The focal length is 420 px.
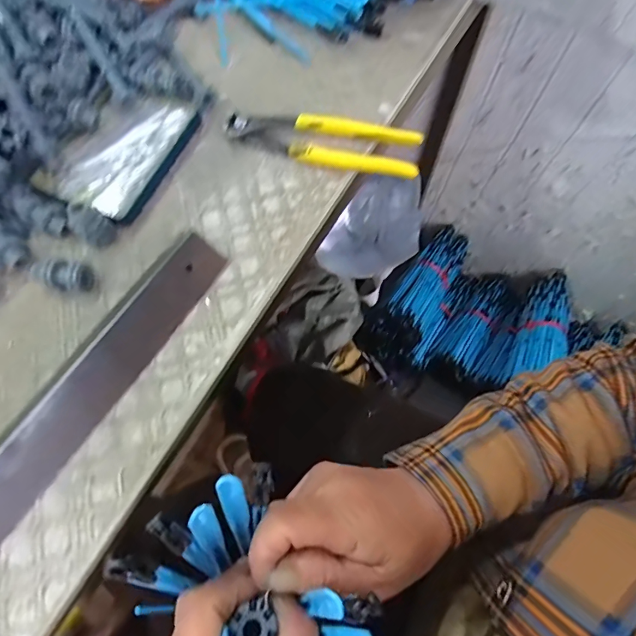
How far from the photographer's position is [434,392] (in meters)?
1.065

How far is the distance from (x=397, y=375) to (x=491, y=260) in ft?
1.233

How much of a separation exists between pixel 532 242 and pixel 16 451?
988mm

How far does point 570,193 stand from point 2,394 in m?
0.913

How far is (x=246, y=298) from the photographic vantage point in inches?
12.19

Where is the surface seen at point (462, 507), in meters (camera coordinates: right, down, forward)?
(0.083, 0.109, 0.240)

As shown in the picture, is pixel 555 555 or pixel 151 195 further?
pixel 151 195

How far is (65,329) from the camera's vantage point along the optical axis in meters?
0.303

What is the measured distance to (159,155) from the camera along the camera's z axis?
0.354 meters

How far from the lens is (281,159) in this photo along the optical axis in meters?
0.358

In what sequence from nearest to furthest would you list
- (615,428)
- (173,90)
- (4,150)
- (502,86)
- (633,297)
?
(615,428) → (4,150) → (173,90) → (502,86) → (633,297)

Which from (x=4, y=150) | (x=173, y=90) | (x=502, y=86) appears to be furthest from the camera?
(x=502, y=86)

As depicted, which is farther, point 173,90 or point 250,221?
point 173,90

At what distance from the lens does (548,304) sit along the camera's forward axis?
0.924m

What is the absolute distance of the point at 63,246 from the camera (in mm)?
319

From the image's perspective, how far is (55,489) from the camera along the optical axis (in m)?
0.259

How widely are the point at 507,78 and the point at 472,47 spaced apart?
9.3cm

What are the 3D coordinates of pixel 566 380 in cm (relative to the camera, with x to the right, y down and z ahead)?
(17.0, 4.3, 28.5)

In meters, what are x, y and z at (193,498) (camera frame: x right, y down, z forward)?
(-0.290, 0.419, 0.967)

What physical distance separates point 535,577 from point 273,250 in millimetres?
265

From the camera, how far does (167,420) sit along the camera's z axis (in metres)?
0.277

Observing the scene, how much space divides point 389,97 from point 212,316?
0.877 ft

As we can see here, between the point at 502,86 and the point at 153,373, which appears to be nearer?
the point at 153,373
